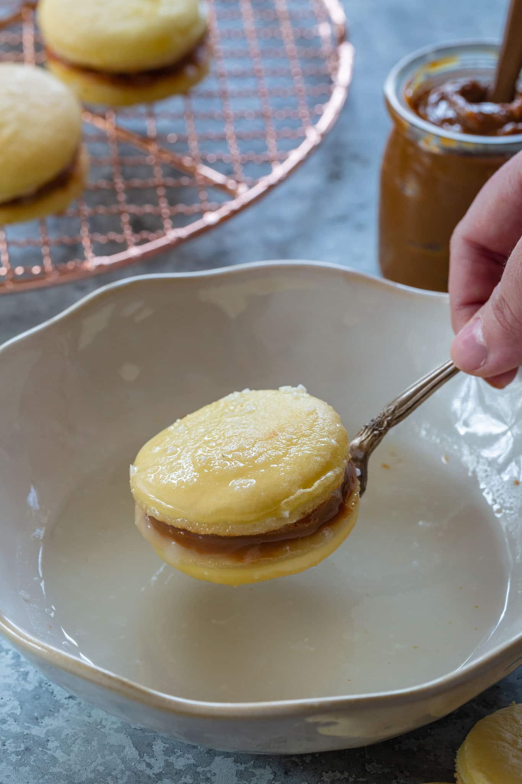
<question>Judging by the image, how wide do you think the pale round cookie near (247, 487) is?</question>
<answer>around 5.4 centimeters</answer>
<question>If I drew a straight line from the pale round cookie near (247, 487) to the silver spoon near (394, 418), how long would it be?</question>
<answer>around 6.0 centimeters</answer>
